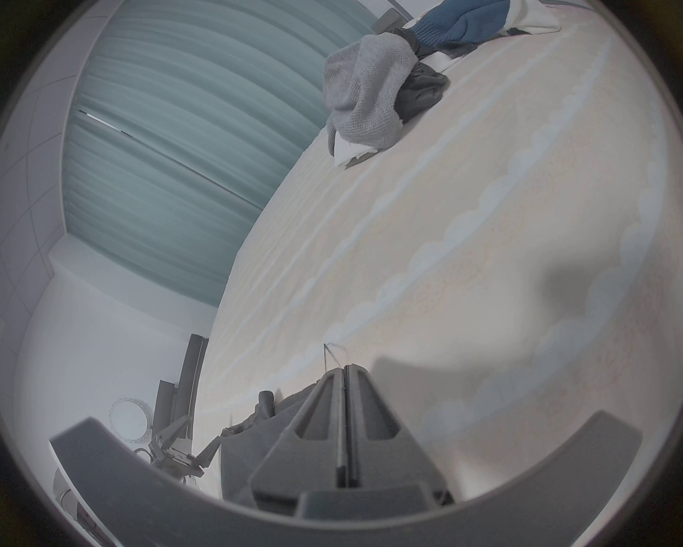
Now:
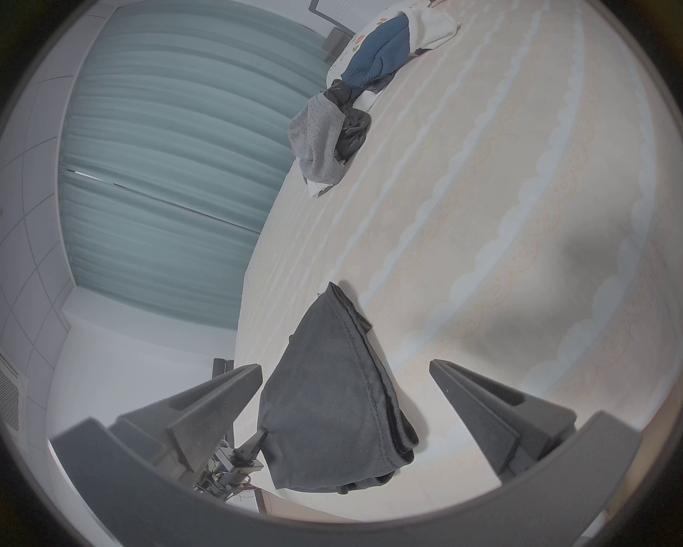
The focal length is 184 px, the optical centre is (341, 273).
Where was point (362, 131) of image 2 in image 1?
[439, 86]
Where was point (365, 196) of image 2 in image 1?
[464, 169]
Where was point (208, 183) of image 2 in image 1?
[217, 146]
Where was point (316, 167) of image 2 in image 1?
[360, 113]
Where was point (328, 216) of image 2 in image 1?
[366, 195]
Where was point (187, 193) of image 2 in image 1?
[192, 153]
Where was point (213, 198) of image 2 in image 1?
[219, 163]
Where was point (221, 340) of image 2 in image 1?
[203, 316]
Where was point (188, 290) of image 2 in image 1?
[177, 257]
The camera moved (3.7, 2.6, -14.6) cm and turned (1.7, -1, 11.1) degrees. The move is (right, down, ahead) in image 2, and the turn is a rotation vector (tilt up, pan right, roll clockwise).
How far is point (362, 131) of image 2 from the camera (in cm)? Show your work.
Match in image 1: (439, 86)
Lens distortion: too large to triangulate
Depth ≈ 30.2 cm
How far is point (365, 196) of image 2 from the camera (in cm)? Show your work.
Match in image 1: (464, 169)
Lens distortion: too large to triangulate
Depth ≈ 24.8 cm
